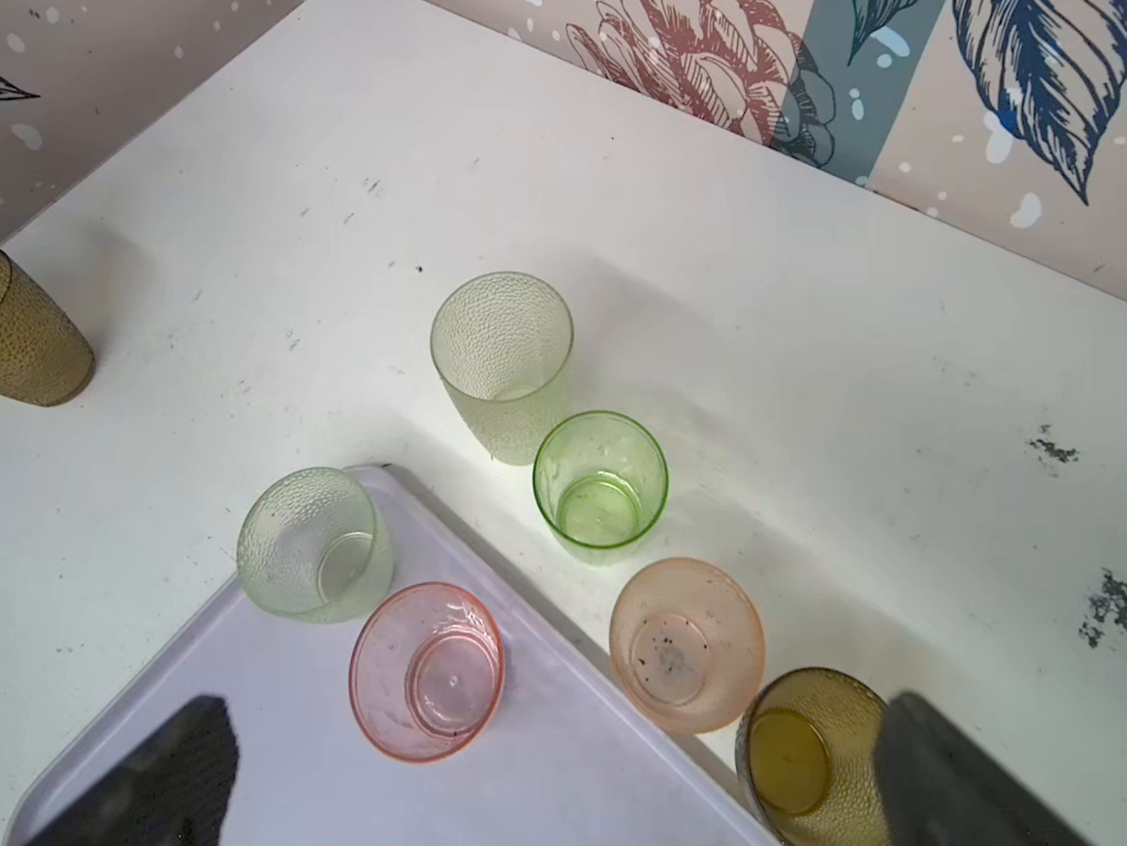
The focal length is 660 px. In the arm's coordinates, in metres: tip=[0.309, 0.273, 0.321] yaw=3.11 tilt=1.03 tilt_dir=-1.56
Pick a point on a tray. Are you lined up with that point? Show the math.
Tray: at (568, 832)
Going straight down, the gripper lands at: (587, 771)
Gap right in the image ~ -0.010 m
Gap up in the image ~ -0.026 m
Image right, in the arm's axes = (cos(yaw), sin(yaw)) = (cos(3.11), sin(3.11)) = (-1.000, 0.032)
Image up, in the arm's axes = (-sin(yaw), cos(yaw)) = (-0.032, -1.000)
Move = gap right * image right + gap up * image up = -0.010 * (-1.000, 0.032) + (-0.026) * (-0.032, -1.000) = (0.011, 0.026) m
New position = tip + move = (0.309, 0.273) + (0.011, 0.026) = (0.320, 0.299) m
Distance to move = sqrt(0.011**2 + 0.026**2) = 0.028 m
Lined up (within 0.02 m)? 0.028 >= 0.02, so no
